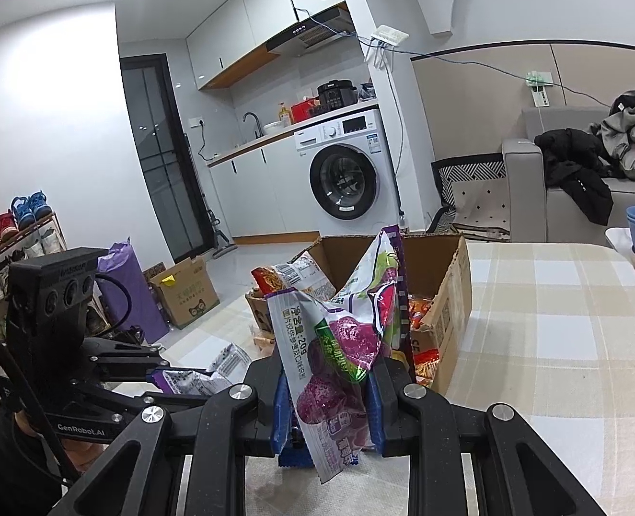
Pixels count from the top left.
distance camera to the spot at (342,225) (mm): 2031
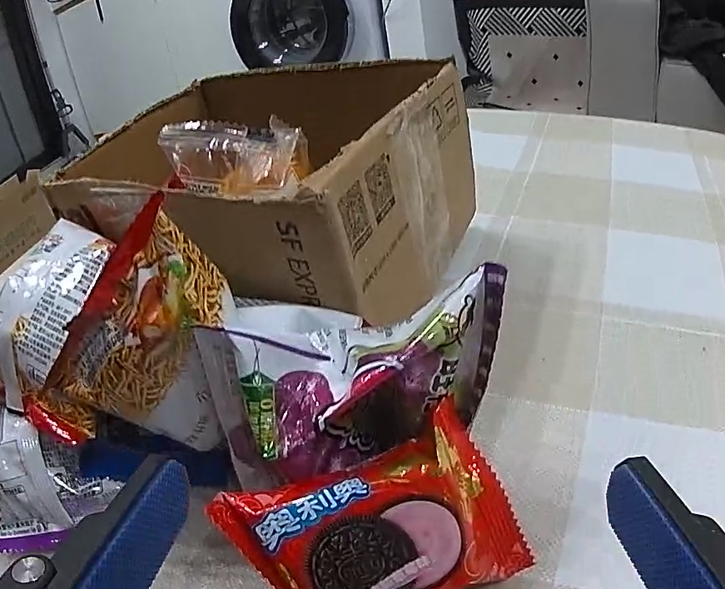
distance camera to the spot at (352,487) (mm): 131
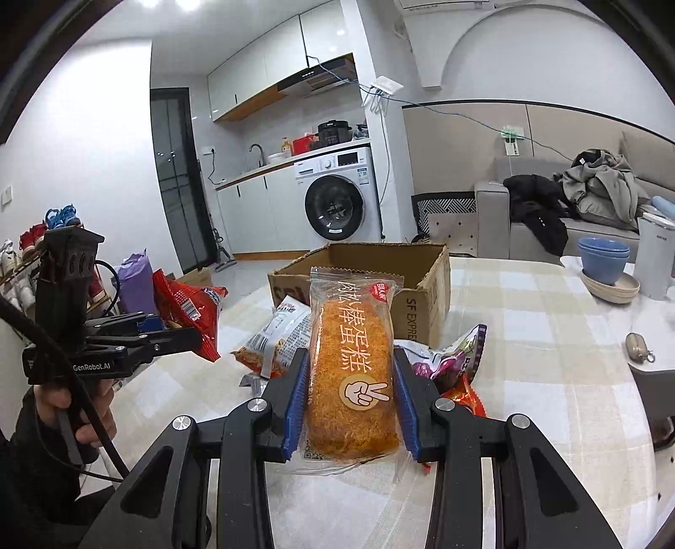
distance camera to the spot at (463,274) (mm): 473
